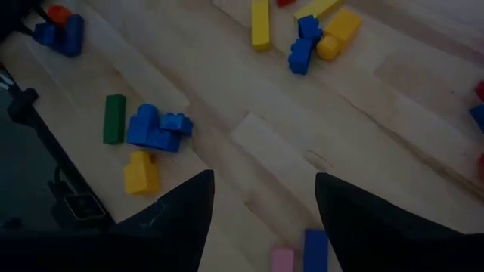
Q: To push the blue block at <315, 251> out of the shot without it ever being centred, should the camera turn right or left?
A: left
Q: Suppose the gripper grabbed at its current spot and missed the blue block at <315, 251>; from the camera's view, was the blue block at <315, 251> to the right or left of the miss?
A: right
